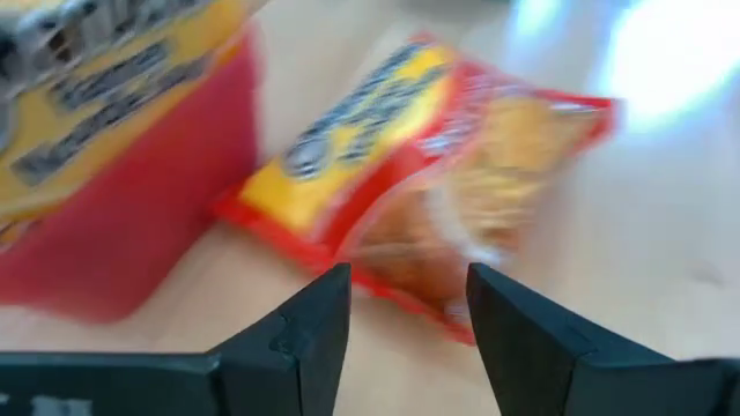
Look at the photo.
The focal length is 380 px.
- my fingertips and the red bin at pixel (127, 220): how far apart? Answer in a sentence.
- Distance from the claw tips to the red bin at pixel (127, 220) is estimated at 89 mm.
